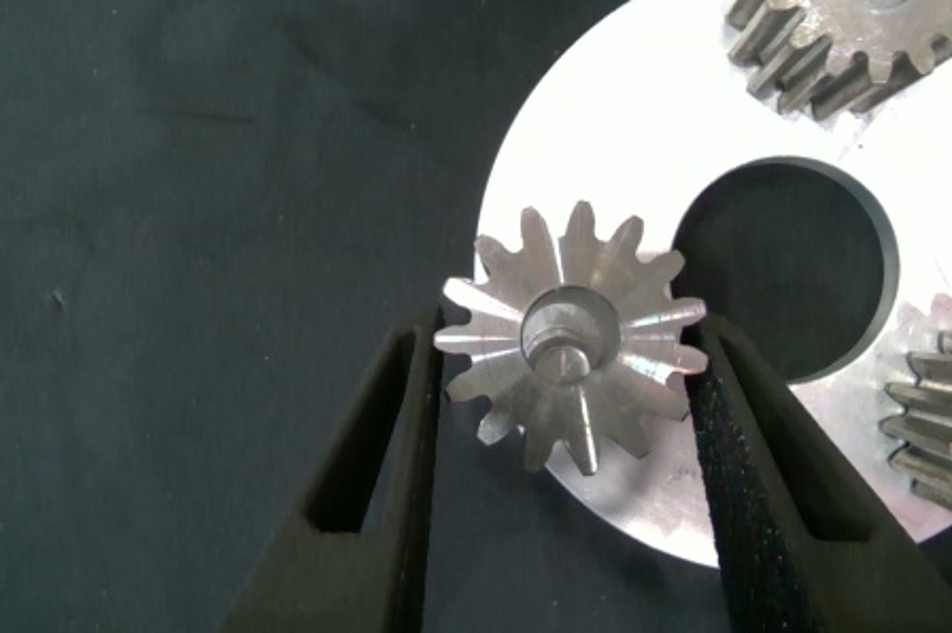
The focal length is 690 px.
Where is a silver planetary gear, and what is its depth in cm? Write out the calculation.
Position in the image: (581, 362)
Endpoints: (449, 394), (668, 294)
Size in pixels = √((668 − 449)² + (394 − 294)²) = 241 px
True size ≈ 3.7 cm
Depth = focal length × true size / size in pixels = 690 × 3.7 / 241 = 10.6 cm
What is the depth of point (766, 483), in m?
0.09
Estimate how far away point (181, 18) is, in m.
0.16
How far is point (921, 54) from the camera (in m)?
0.13
